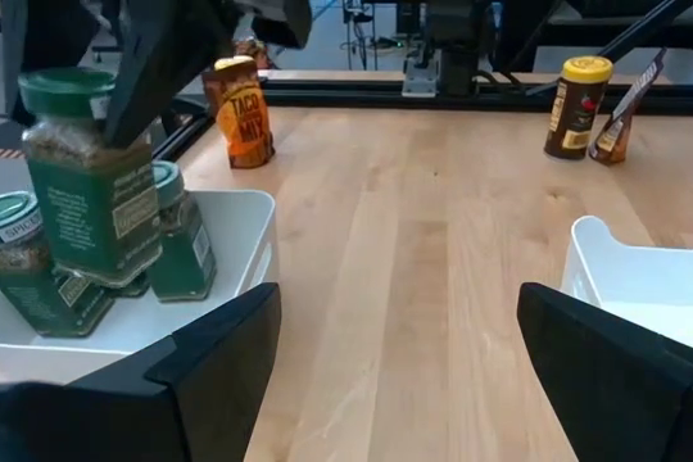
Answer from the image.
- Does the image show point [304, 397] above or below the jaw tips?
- Below.
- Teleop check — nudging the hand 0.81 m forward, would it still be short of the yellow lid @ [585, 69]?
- No.
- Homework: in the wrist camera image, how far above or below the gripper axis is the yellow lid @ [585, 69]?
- Up: 0.071 m.
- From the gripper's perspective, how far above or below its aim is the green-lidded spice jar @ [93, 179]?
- Up: 0.015 m.
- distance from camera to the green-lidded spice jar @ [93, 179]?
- 0.192 m.
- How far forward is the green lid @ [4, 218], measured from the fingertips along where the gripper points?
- 0.148 m.
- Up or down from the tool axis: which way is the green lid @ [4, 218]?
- Down.
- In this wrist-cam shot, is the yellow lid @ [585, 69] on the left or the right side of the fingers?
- Right.
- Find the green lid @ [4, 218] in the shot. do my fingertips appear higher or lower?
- Lower.
